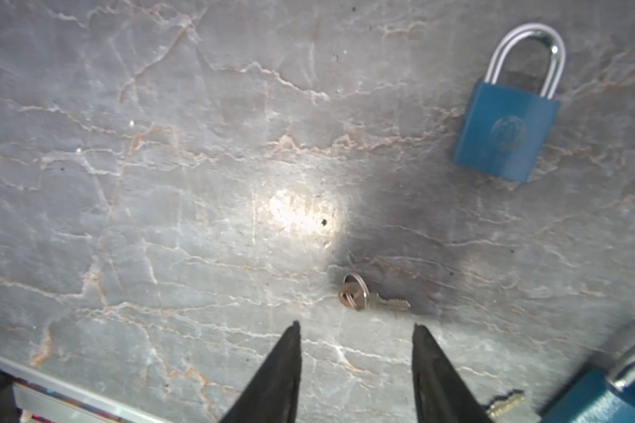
Suppose you tipped the photo onto its side so its top edge faced right. Which of the padlock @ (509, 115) or the key @ (356, 295) would sit nearer the left edge?
the key
Suppose someone mistakenly exchanged the positions of the key @ (356, 295) and the padlock. Would the padlock end up on the left or right of the key @ (356, 295) from this camera's view?
left
Suppose a leash fixed at the camera lets a toy go as far as the key @ (356, 295) at most. Could the toy get to the padlock?
yes
Moving straight at a fixed speed, which of the padlock or the key @ (356, 295) would take the camera fewer seconds to touch?
the padlock
In the horizontal range covered by the key @ (356, 295) and the padlock, is the key @ (356, 295) at the right or left end?
left
If a printer prints this photo starting from its bottom edge, which of the key @ (356, 295) or the padlock gets printed first?
the key
